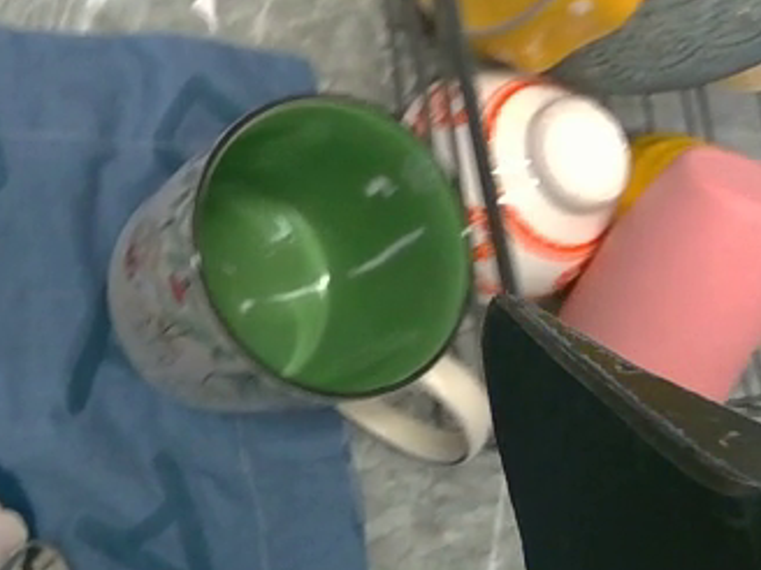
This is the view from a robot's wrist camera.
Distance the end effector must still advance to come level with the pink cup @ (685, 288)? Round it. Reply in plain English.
Along the tool axis, the pink cup @ (685, 288) sits beyond the tool tip by 12 centimetres.
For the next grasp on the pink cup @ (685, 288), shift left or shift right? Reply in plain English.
Relative to the gripper, the pink cup @ (685, 288) is on the right.
